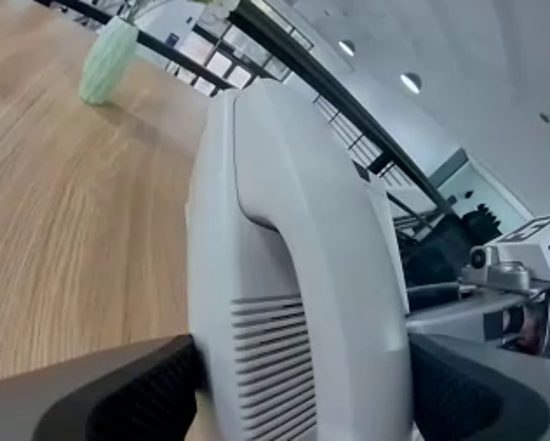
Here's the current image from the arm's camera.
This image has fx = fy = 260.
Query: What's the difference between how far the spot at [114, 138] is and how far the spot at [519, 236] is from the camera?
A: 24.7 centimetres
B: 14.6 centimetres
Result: B
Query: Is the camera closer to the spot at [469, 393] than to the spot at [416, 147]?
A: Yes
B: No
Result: A
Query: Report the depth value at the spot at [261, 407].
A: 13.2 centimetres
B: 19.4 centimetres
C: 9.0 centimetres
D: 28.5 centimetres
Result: C
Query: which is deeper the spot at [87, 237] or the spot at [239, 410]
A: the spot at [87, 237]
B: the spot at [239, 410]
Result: A
